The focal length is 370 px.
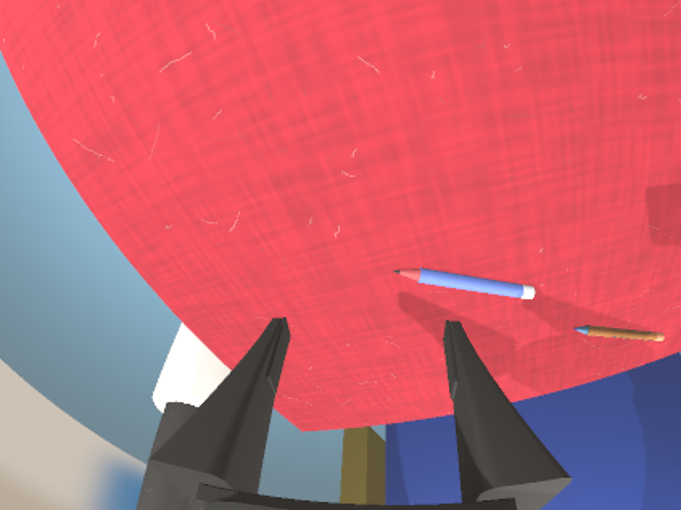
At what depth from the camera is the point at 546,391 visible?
0.286m

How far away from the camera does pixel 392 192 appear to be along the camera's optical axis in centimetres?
17.1

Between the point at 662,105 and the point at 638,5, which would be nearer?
the point at 638,5

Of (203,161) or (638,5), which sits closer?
(638,5)

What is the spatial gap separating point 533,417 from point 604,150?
0.583m

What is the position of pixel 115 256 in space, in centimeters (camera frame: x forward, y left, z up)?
(142.1, 99.8, -0.5)

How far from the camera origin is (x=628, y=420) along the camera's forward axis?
0.454 m

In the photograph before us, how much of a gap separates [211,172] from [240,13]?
78 millimetres

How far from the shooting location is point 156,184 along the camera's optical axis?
18.1 cm

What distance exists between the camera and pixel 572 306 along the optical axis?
210 millimetres

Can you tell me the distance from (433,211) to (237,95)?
10.8 centimetres

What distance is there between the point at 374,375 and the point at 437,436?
1.441ft

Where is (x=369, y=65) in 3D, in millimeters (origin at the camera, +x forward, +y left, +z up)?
(134, -10, 76)

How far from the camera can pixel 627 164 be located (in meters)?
0.141

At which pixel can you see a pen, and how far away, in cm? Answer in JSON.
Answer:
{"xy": [467, 282], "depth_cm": 19.5}

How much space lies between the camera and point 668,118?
0.393 ft

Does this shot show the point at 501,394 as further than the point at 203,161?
No

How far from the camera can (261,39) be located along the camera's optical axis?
0.427ft
